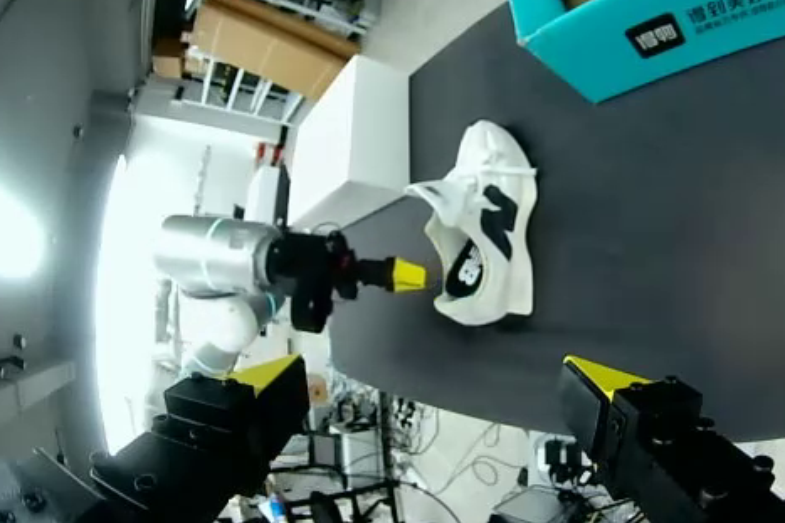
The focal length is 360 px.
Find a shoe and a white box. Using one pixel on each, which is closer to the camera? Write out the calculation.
Shoe: at (484, 200), depth ~ 44.4 cm
White box: at (350, 160), depth ~ 62.8 cm
Compare the depths: 44.4 < 62.8
Answer: shoe
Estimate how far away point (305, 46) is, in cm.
299.9
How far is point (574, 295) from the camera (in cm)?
40.5
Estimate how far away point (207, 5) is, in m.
2.259
